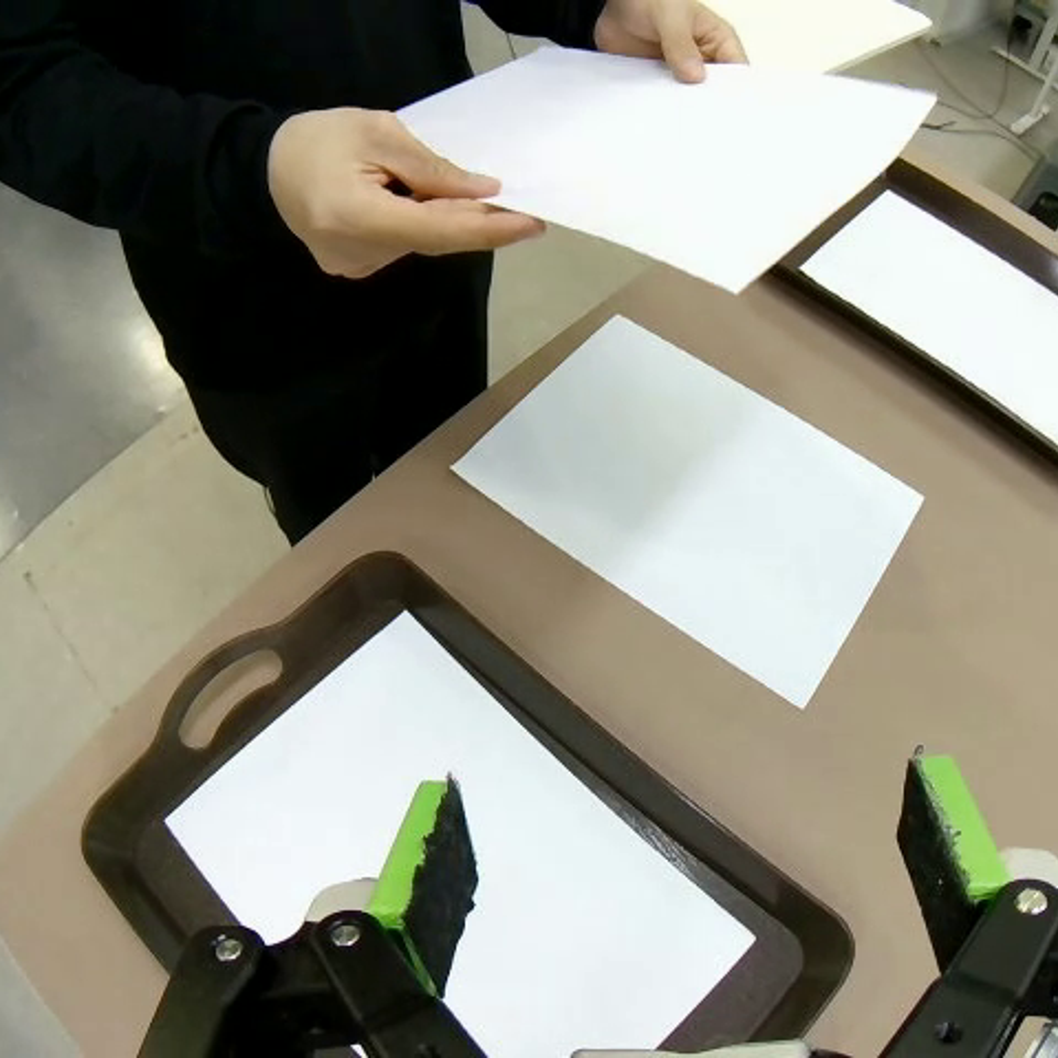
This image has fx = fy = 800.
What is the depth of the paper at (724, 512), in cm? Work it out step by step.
Real size ≈ 29.6 cm
Edge pixels: (536, 388), (863, 604)
Apparent size = √((863 - 536)² + (604 - 388)²) = 392 px
Depth = focal length · real size / apparent size = 800 · 29.6 / 392 = 60.4 cm
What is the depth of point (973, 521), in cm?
59.6
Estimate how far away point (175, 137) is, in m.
0.34
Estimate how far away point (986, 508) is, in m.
0.60
